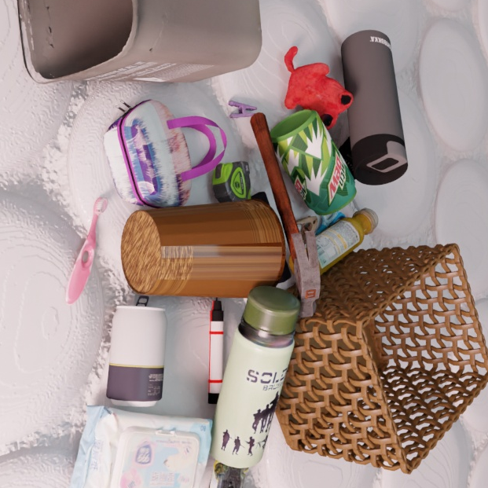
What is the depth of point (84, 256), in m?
0.834
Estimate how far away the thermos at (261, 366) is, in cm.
91.2
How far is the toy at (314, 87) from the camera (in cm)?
111.4
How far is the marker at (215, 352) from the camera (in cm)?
96.6
